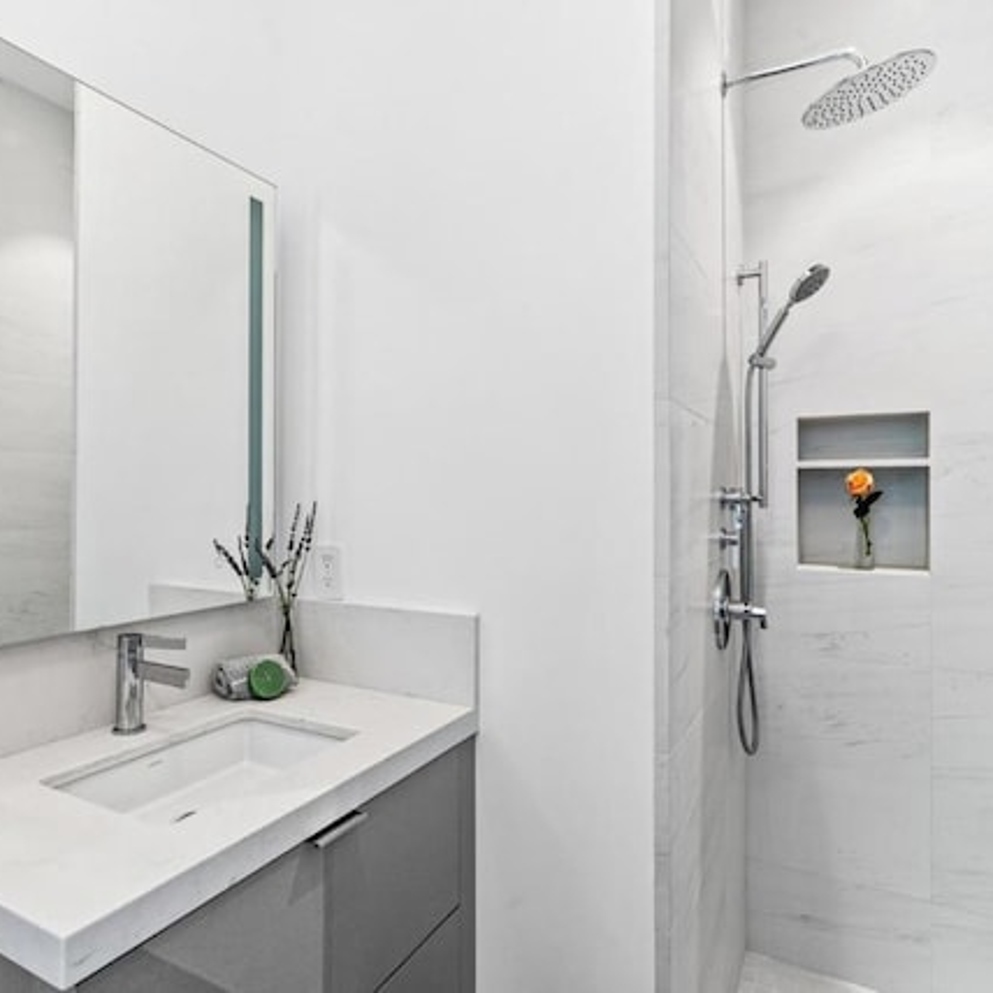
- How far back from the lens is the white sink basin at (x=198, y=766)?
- ~130.5 centimetres.
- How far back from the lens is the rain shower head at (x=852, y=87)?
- ~148.7 centimetres.
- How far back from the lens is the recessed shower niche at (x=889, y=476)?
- ~183.4 centimetres.
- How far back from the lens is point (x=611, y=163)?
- ~128.1 centimetres.
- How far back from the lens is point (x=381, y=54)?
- ~147.9 centimetres.
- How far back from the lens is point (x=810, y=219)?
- ~187.0 centimetres.
